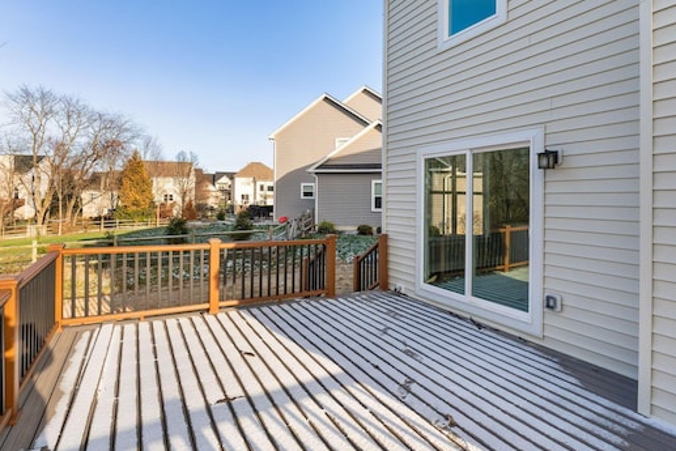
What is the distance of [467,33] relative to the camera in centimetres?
426

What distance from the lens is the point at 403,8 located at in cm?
541

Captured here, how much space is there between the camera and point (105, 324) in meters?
4.01

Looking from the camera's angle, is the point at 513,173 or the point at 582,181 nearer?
the point at 582,181

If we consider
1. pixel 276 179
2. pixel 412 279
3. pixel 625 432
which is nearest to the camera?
pixel 625 432

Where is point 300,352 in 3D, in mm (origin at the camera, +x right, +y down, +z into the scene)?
(-327, 1097, 3304)

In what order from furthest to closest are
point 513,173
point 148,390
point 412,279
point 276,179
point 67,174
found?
point 67,174, point 276,179, point 412,279, point 513,173, point 148,390

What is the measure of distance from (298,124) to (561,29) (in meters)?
17.4

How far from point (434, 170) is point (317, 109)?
1617cm

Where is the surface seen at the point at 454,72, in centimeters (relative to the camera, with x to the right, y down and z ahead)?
(137, -181, 448)

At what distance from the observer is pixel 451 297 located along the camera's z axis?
4508mm

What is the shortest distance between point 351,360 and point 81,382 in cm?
199

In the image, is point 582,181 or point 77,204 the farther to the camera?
point 77,204

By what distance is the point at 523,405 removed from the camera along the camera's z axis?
2.45 metres

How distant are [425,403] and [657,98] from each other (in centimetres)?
235

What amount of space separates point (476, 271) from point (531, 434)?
222 centimetres

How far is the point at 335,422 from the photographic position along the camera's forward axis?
2239 mm

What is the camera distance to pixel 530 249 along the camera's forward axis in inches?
142

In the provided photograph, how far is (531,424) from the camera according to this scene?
2244 mm

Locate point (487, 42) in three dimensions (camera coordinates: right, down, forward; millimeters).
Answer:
(1587, -1949, 4036)

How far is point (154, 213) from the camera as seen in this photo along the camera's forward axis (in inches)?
1018

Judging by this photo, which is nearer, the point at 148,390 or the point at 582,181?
the point at 148,390

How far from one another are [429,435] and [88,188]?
31.3 m
